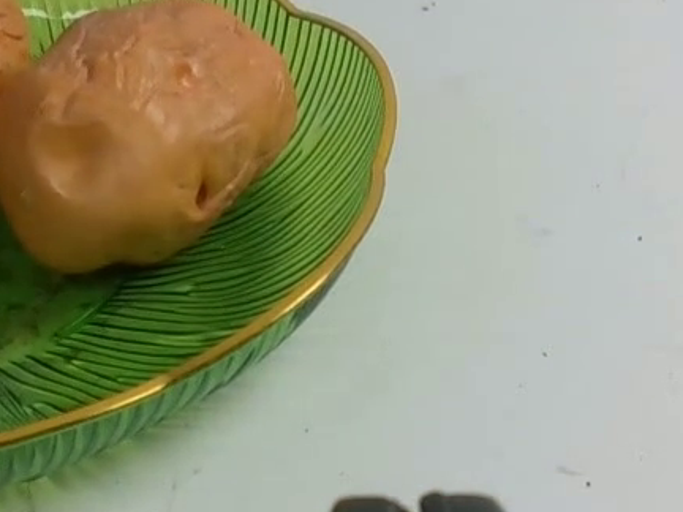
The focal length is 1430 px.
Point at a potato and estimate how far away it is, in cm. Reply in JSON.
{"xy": [144, 120], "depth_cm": 35.7}
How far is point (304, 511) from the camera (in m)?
0.32
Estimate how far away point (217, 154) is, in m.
0.37
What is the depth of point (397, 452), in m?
0.34
